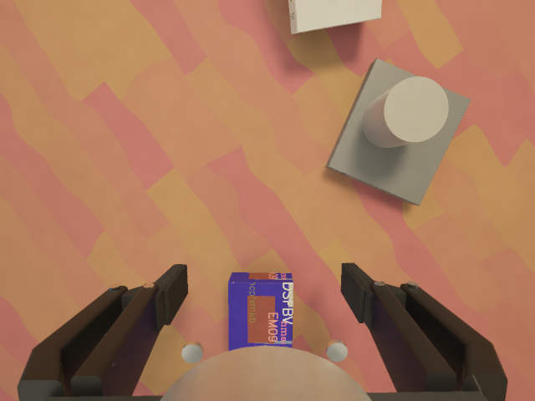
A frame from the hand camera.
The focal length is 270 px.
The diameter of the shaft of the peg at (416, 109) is 3.4 cm.
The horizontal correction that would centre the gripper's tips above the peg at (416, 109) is 12.4 cm.
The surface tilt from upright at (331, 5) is 65°.
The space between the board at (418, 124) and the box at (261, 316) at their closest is 8.1 cm.
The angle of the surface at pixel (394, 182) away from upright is 90°.
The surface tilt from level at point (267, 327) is 0°.
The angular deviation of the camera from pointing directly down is 6°.
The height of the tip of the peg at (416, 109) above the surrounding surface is 3.5 cm.
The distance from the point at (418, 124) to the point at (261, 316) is 15.3 cm.
